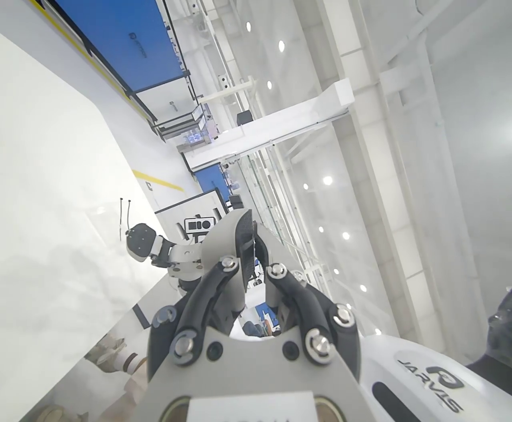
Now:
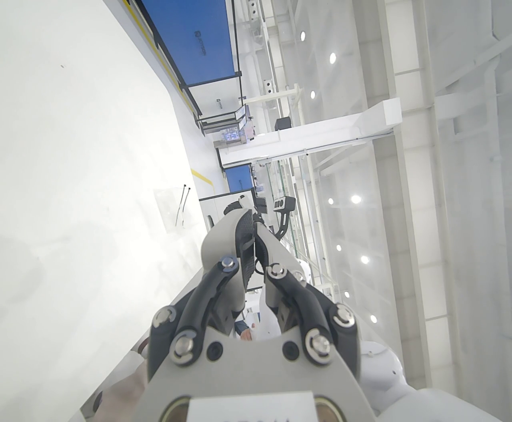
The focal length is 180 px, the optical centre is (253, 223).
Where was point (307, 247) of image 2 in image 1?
[291, 235]
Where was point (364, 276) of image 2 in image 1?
[346, 251]
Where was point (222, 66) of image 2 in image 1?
[168, 67]
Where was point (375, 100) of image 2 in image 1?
[327, 82]
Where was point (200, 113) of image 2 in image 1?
[155, 119]
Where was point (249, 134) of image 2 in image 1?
[212, 133]
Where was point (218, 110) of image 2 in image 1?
[173, 113]
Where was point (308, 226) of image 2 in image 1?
[289, 215]
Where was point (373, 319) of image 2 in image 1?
[363, 289]
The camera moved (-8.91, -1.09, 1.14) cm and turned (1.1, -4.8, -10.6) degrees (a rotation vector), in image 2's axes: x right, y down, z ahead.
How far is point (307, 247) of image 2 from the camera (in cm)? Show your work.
In image 1: (291, 235)
Lens distortion: small
With the camera's turn undone = (291, 235) rotated by (-1.1, 4.8, 10.6) degrees = (304, 247)
Shift in x = 304 - 307 = -3 px, too small to triangulate
Depth by eye ≈ 527.4 cm
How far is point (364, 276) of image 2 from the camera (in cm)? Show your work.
In image 1: (346, 251)
Lens distortion: small
With the camera's turn undone = (346, 251) rotated by (-1.1, 4.8, 10.6) degrees = (359, 275)
Shift in x = 359 - 364 = -5 px, too small to triangulate
Depth by eye ≈ 380.5 cm
